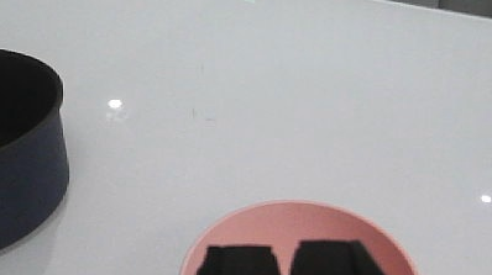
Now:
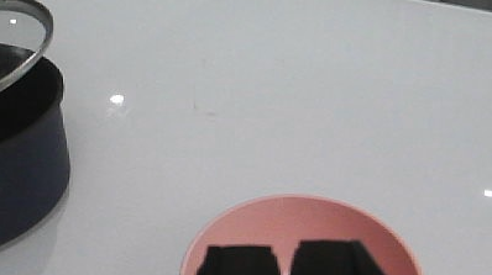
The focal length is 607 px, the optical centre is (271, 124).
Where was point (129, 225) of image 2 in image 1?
[127, 230]
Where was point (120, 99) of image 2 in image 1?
[118, 104]
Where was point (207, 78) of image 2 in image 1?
[205, 83]
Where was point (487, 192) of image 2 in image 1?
[484, 198]
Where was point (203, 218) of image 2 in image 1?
[201, 224]
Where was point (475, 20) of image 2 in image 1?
[472, 26]
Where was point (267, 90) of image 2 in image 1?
[266, 95]
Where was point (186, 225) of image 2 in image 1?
[184, 230]
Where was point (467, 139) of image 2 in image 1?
[465, 145]
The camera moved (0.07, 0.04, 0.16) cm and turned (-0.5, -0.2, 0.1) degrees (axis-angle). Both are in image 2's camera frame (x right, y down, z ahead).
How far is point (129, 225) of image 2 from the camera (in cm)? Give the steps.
Same point in image 1: (127, 230)
Lens distortion: small
Without the rotation = (127, 230) rotated by (0.5, 0.2, -0.1) degrees = (130, 225)
Shift in x = 130 − 129 = 1 px, too small to triangulate
Estimated depth ≈ 44.8 cm
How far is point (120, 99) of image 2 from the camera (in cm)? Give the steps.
Same point in image 1: (118, 104)
Lens distortion: small
Without the rotation = (118, 104) rotated by (0.5, 0.2, -0.1) degrees = (120, 99)
Shift in x = 120 − 120 = 0 px, too small to triangulate
Estimated depth ≈ 59.6 cm
